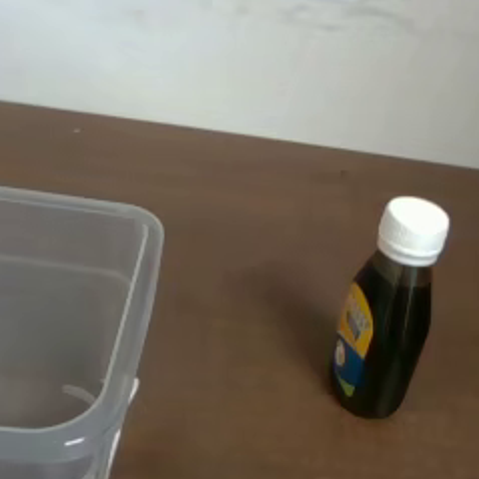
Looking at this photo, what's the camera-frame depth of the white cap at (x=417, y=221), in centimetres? 29.4cm
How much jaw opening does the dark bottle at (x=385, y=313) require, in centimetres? 3.9cm
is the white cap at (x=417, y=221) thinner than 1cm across No
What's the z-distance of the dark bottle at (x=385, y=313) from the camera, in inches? 12.1in
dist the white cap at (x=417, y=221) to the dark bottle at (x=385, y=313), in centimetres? 4.8cm
